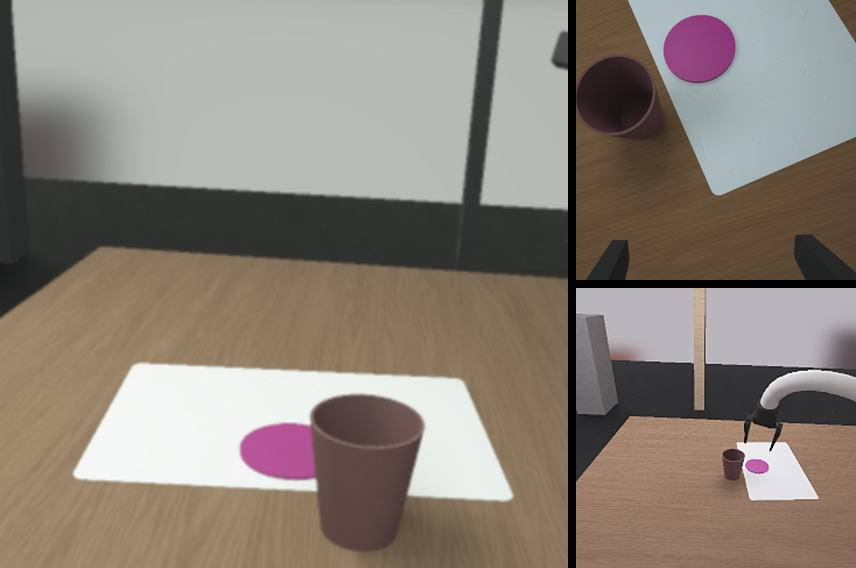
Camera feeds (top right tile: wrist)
Robot, how far are your fingertips from the coaster at (699, 49)? Answer in a sentence.
The gap is 32.3 centimeters.
In the wrist-mounted camera's picture, how far above or below the tool's aim does the cup at (618, 98) appear? Tell me briefly.
4.4 centimeters up in the tool frame.
Would the hand remain short of the cup at (618, 98) following a 50 centimeters forward move along its axis?
No.
The cup at (618, 98) sits on which side of the fingers, left or right? Tell me briefly.
Left, I think.
